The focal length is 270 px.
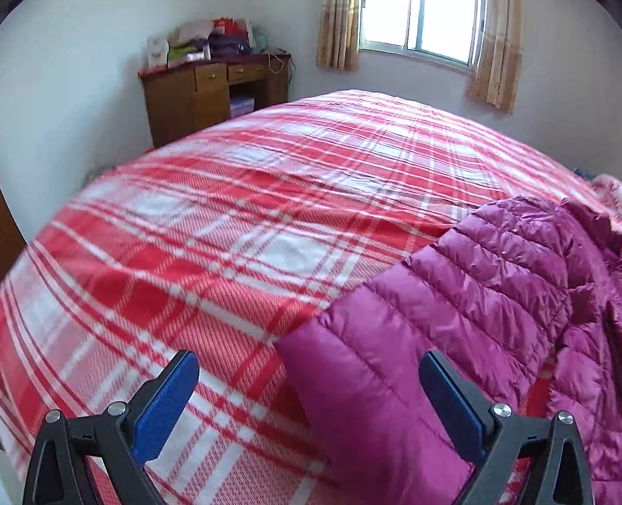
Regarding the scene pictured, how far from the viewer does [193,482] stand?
0.079 meters

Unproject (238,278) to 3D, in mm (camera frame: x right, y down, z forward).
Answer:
(-49, 17, 176)

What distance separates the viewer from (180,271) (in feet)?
0.576

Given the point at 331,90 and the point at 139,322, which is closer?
the point at 139,322

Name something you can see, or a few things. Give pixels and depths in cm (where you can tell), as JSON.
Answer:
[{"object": "cluttered wooden desk", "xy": [214, 94], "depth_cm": 139.9}, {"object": "curtained window", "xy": [422, 17]}]

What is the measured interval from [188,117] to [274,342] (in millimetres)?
1706

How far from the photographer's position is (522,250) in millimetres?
195

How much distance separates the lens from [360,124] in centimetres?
54.5

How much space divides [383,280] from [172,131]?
1.868 m

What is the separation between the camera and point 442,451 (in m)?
0.083

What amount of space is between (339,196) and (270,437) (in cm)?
23.6

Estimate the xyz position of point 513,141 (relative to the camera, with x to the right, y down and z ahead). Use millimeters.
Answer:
(943, -548, 901)

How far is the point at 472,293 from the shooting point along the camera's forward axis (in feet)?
0.562

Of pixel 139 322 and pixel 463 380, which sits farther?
pixel 139 322

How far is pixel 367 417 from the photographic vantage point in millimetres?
95

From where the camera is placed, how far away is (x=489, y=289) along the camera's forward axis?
6.83 inches

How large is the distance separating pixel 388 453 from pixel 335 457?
2.3 cm

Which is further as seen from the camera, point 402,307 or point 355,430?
point 402,307
